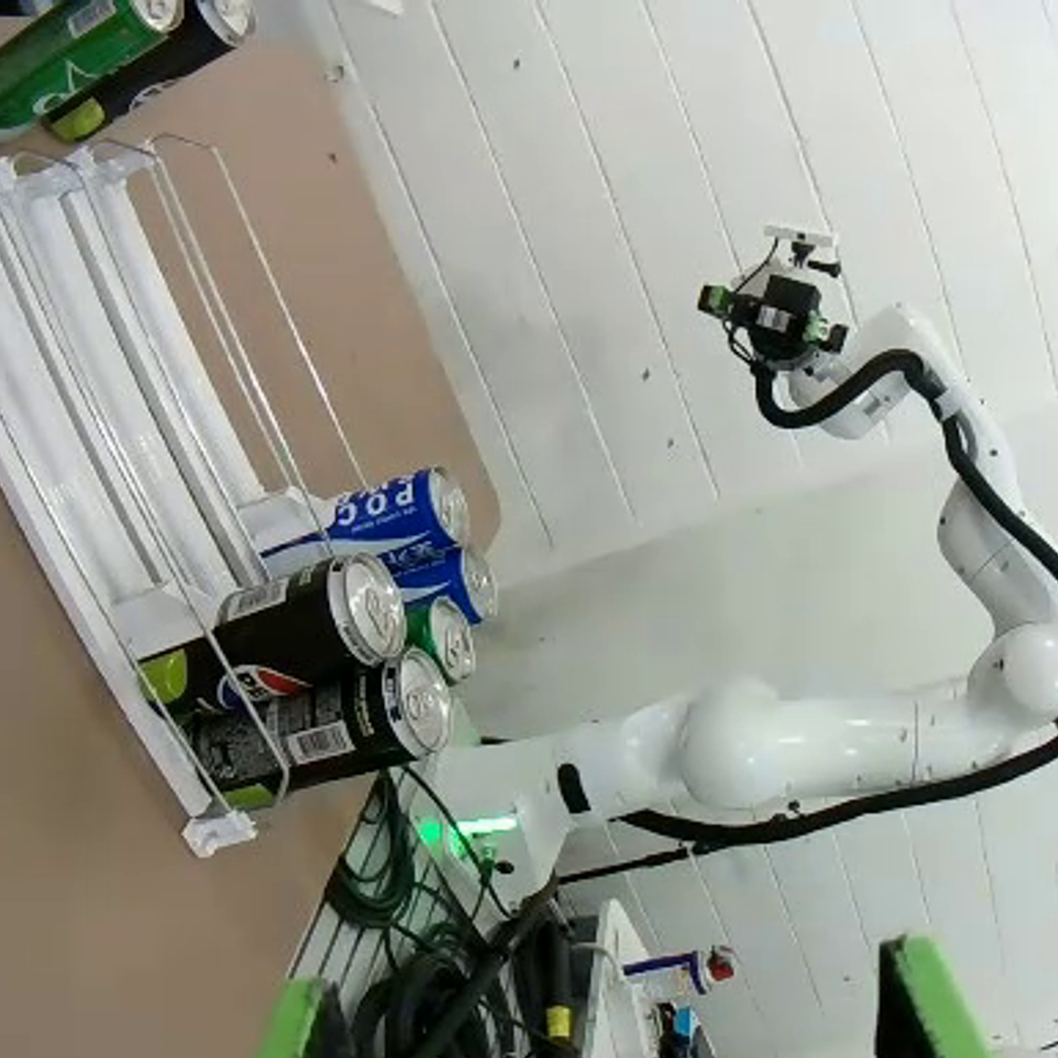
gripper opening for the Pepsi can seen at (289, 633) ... 2.1 inches
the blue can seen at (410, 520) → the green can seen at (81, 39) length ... 13.4 inches
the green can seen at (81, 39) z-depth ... 14.6 inches
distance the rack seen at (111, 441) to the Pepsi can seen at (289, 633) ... 7.0 inches
